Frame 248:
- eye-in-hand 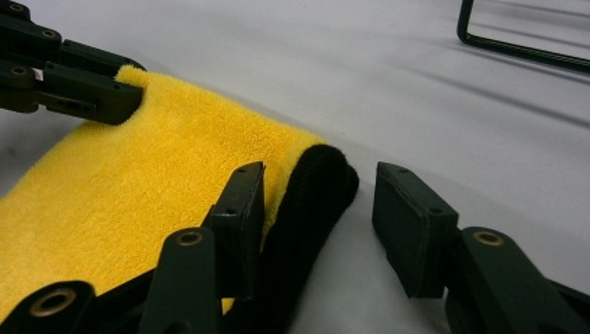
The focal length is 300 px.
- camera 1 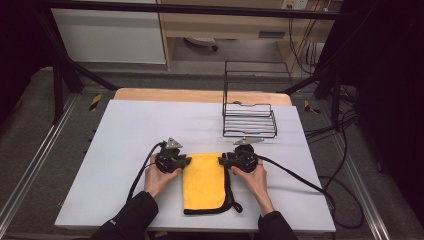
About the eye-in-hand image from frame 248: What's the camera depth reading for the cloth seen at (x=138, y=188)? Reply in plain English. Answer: Estimated at 0.125 m.
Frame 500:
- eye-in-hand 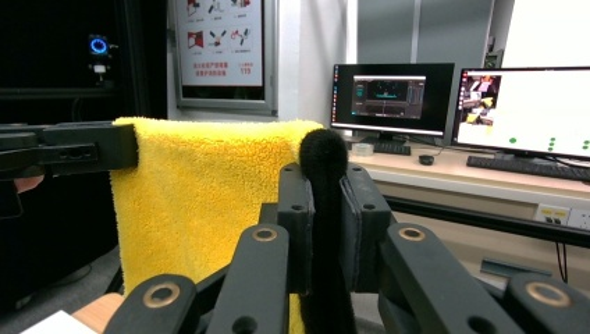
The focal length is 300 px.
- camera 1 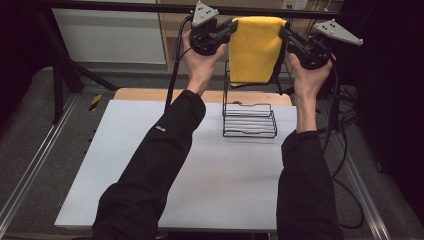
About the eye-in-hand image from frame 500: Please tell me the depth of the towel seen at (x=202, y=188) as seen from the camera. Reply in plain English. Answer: The towel seen at (x=202, y=188) sits about 0.145 m away.
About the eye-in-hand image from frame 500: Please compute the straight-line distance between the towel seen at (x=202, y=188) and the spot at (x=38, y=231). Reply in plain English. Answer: They're about 1.768 m apart.
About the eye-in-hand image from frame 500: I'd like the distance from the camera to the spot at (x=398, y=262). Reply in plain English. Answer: 0.063 m or so.
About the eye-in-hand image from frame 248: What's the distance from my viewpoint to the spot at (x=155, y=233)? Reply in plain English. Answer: Roughly 0.102 m.
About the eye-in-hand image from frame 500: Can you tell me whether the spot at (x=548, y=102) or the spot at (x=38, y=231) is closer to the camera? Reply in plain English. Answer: The spot at (x=548, y=102) is closer.
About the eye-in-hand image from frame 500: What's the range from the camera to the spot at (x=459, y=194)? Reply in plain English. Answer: Around 1.126 m.
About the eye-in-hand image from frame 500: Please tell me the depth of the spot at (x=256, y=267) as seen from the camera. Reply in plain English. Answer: Roughly 0.055 m from the viewpoint.
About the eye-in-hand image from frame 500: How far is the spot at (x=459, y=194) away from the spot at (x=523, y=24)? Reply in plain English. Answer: Roughly 2.214 m.
